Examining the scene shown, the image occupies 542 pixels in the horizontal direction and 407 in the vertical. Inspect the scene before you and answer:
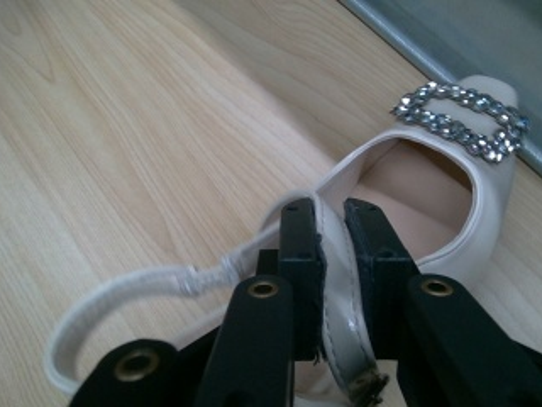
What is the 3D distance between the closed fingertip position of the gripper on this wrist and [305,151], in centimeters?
11.1

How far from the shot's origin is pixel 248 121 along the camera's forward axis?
22.5 centimetres

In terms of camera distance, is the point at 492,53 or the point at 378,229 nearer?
the point at 378,229

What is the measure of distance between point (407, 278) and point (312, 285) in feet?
0.07

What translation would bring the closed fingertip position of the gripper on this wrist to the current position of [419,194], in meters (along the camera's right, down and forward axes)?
(0.065, -0.012, 0.089)

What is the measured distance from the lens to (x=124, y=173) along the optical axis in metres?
0.22

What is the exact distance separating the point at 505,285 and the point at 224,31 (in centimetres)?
23.0

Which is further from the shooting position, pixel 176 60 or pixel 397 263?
pixel 176 60

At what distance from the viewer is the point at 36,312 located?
7.81 inches

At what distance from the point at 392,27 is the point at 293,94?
0.264ft

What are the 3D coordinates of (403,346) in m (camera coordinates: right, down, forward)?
(0.027, 0.029, 0.072)

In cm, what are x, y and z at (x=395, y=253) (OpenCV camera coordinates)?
(2.7, 1.1, 7.8)

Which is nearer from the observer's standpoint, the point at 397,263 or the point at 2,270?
the point at 397,263

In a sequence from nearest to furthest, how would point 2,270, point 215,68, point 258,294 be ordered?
point 258,294 < point 2,270 < point 215,68

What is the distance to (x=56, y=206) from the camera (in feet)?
0.71

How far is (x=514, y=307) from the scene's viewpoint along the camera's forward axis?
17.8cm

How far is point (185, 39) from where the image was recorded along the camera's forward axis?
249 mm

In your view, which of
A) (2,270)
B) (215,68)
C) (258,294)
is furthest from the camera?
(215,68)

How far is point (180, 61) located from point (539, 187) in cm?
23.1

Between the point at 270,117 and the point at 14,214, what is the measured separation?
15.5 centimetres

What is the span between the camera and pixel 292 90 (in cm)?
23.0

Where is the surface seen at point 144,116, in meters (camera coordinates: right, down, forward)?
(-0.077, -0.054, 0.232)

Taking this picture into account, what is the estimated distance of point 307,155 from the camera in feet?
0.70

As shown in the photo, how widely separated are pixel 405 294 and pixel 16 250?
216 millimetres

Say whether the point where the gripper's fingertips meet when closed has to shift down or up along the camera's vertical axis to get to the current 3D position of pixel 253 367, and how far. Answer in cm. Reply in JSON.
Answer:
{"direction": "down", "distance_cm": 1.7}

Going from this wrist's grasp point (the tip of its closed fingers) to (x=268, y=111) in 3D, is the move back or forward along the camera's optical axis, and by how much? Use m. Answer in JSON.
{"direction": "forward", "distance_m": 0.115}

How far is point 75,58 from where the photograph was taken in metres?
0.25
